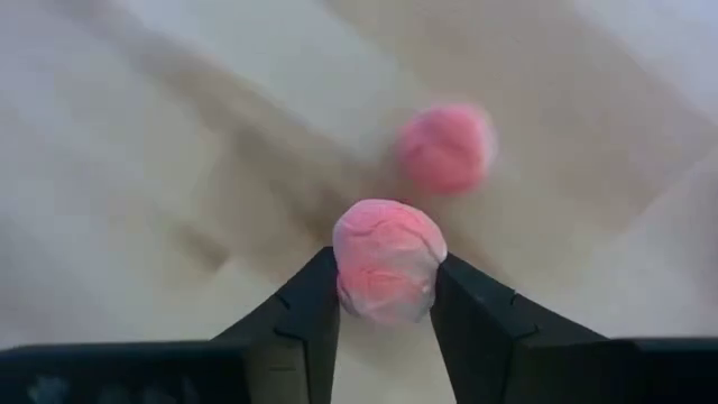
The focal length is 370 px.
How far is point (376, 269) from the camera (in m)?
0.10
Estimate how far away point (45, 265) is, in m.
0.14
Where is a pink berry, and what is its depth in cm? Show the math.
Position in the image: (387, 262)
Edges: (368, 318), (401, 203)
Size in the image = √((401 - 368)² + (318 - 203)²) = 120 px
Real size ≈ 3.3 cm
Depth = focal length · real size / size in the image = 370 · 3.3 / 120 = 10.2 cm
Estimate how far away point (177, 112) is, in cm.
12.8
